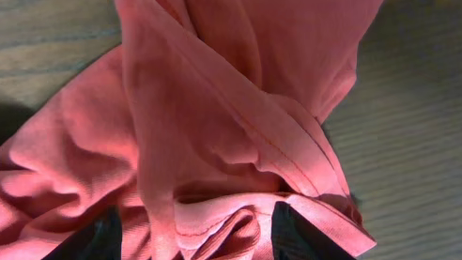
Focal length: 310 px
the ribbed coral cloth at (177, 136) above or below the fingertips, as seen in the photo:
above
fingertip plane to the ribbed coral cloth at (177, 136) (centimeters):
3.5
